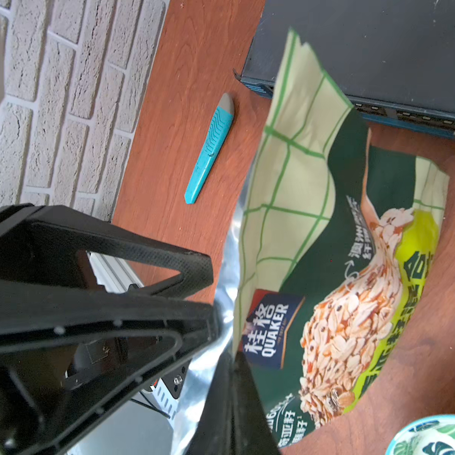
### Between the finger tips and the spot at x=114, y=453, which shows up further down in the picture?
The spot at x=114, y=453

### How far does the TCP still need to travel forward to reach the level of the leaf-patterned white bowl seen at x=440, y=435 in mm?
Approx. 45 mm

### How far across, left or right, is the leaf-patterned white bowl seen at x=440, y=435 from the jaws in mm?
155 mm right

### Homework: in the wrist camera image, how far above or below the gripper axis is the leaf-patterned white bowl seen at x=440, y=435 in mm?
132 mm down

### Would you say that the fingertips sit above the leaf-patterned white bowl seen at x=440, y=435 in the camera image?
Yes

